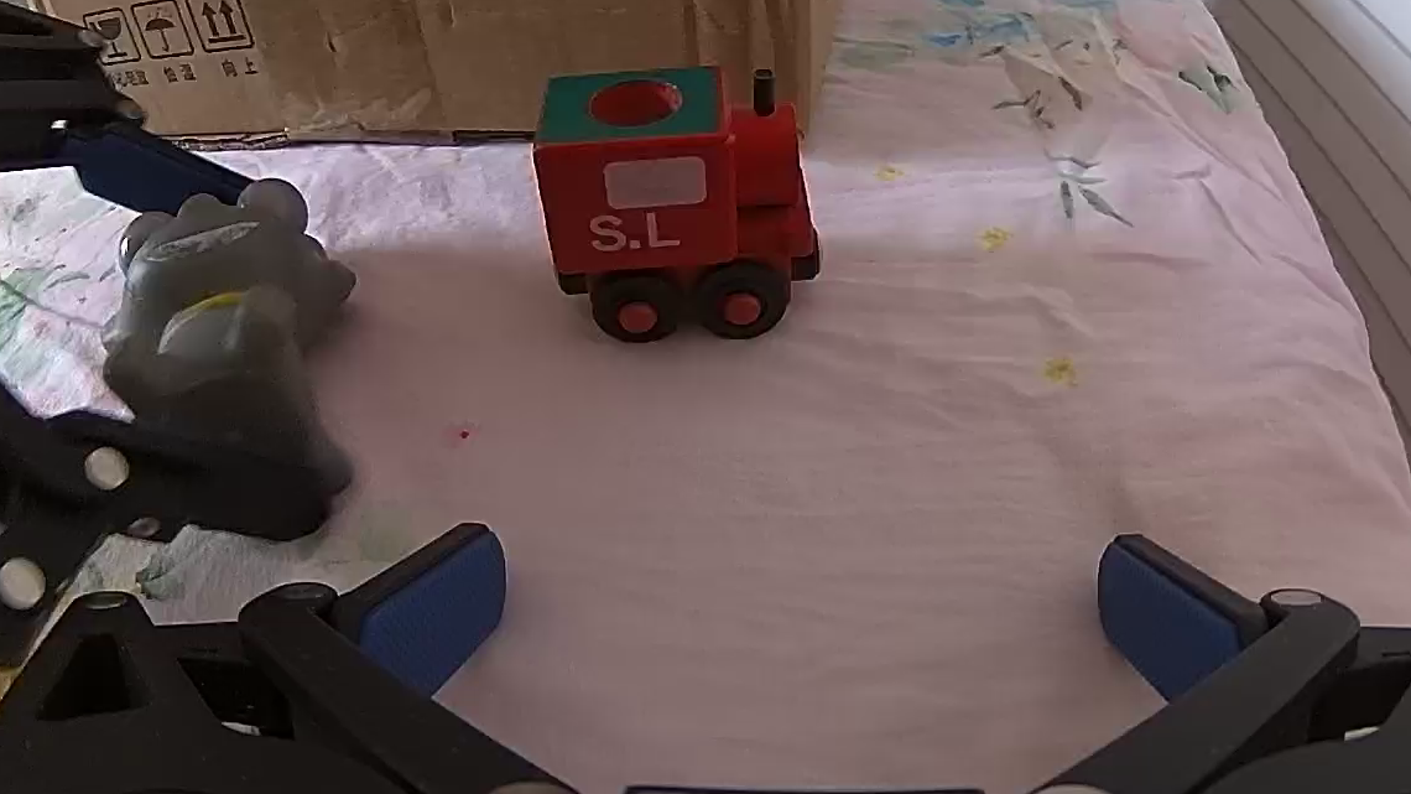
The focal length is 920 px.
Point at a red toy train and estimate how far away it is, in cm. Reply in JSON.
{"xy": [673, 196], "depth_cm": 16.6}
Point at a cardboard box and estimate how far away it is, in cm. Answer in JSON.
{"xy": [418, 0], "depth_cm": 20.3}
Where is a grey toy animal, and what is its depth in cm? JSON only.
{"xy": [227, 290], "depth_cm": 15.0}
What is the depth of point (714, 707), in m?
0.136
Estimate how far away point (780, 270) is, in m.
0.182
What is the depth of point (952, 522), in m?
0.159
